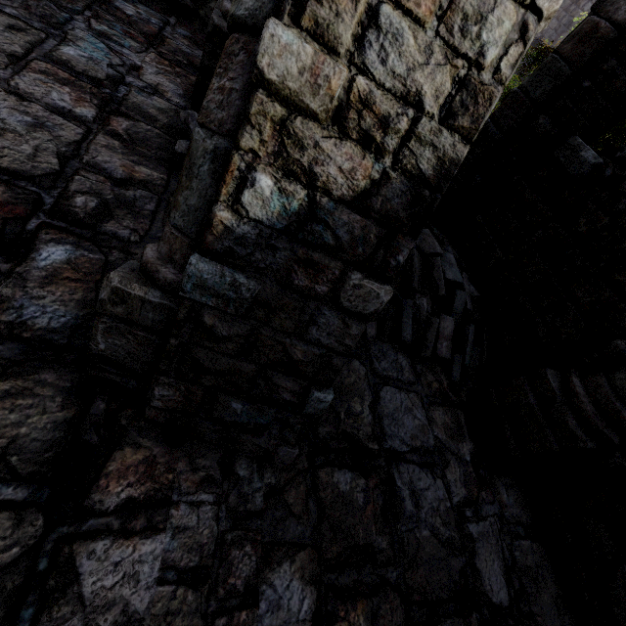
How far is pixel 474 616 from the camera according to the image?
123 inches

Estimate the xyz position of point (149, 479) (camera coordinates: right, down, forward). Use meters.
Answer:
(-1.20, 1.22, 2.30)

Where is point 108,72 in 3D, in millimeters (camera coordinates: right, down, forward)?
(-2979, -3491, 4551)

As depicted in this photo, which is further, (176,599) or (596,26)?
(596,26)

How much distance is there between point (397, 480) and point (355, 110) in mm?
3514

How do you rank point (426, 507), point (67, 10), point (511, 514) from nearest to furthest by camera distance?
point (426, 507) → point (511, 514) → point (67, 10)

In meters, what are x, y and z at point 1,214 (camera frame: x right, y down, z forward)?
(-2.73, -0.86, 2.74)

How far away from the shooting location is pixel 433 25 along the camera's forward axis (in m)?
1.68

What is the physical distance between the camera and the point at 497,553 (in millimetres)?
3691

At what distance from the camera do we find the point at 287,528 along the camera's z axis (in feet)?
8.56

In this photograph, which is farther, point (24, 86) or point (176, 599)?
point (24, 86)

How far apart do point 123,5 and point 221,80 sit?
6370 millimetres

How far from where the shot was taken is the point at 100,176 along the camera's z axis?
351cm

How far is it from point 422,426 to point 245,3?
4411 mm

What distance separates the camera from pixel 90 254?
2.96 metres

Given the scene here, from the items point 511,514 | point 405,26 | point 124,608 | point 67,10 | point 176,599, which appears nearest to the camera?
point 405,26

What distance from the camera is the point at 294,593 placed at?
2406 mm

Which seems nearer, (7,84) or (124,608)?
(124,608)

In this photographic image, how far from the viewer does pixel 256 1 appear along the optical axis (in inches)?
71.8

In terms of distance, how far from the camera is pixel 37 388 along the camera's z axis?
7.34 feet

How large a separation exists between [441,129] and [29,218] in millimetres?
3499

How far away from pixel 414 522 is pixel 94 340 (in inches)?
137

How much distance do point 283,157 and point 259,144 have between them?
0.49 ft
